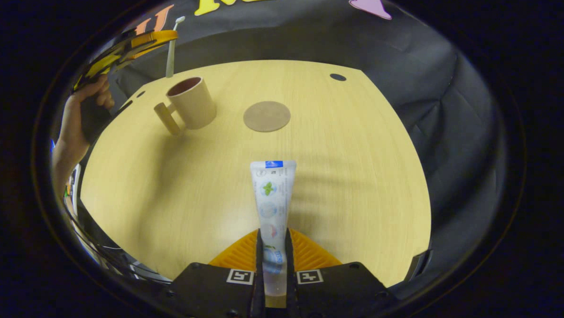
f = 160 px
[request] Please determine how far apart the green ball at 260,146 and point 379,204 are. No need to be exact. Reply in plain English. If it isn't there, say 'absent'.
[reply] absent
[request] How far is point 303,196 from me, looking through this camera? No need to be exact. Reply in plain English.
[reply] 21 cm from the camera.
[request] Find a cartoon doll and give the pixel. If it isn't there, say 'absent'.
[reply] absent
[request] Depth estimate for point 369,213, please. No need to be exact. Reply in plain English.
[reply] I'd say 19 cm.
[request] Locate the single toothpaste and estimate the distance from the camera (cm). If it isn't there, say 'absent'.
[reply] 271,197, 12 cm
